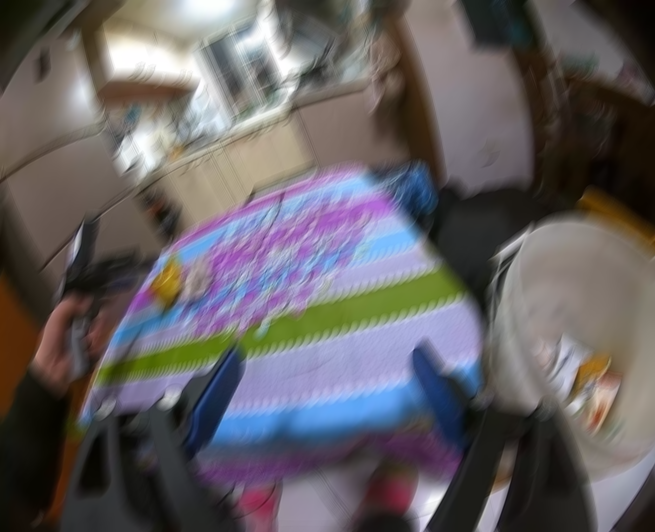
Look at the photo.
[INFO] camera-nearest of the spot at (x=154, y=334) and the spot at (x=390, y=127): The spot at (x=154, y=334)
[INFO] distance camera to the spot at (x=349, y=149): 46.7 in
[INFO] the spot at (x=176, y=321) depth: 12.7 in
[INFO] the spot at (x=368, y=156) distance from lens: 47.8 in
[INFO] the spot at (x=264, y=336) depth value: 9.6 in
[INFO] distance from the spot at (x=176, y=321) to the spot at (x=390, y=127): 51.1 in
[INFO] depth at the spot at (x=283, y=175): 104.4 in
